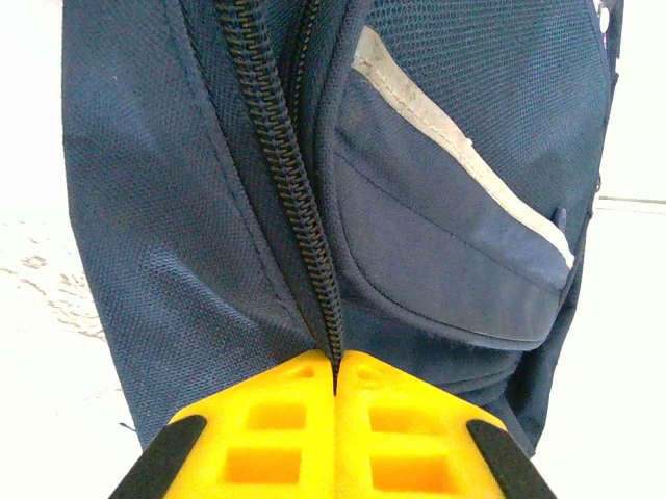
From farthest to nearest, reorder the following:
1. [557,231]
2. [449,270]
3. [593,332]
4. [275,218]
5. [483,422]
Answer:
[593,332]
[557,231]
[449,270]
[275,218]
[483,422]

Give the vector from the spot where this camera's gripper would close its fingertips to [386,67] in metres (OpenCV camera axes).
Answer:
(0.014, -0.079, 0.015)

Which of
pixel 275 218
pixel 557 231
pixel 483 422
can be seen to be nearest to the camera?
pixel 483 422

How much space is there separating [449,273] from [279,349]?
85 millimetres

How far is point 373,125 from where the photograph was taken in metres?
0.109

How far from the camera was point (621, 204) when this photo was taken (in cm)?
70.0

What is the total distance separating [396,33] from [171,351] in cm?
10.1

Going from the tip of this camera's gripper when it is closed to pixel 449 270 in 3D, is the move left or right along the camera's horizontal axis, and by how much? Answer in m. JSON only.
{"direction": "right", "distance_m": 0.044}

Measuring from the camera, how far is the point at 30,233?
11.0cm

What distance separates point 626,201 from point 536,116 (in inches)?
26.38

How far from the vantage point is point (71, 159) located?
0.083 meters

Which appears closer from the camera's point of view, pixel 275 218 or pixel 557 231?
pixel 275 218

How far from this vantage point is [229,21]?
0.236 feet

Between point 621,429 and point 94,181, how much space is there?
730mm

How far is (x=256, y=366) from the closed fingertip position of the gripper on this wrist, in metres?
0.019

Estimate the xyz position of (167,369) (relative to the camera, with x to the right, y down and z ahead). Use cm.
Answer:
(-3.9, 2.9, 9.6)

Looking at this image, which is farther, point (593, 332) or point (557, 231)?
point (593, 332)

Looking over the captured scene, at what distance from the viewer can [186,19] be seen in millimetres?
72

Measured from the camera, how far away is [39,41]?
10.4 cm

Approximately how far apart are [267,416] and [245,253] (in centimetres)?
3.4

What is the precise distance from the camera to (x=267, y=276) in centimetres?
9.1

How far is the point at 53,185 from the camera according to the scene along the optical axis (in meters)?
0.113

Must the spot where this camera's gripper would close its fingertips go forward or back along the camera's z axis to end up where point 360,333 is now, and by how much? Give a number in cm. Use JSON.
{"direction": "forward", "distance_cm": 3.8}

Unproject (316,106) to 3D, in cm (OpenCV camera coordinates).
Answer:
(-0.3, -3.2, 9.3)

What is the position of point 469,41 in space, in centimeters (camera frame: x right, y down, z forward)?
(4.5, -6.8, 13.3)

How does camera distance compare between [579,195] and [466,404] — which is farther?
[579,195]

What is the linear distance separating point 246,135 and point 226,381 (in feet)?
0.185
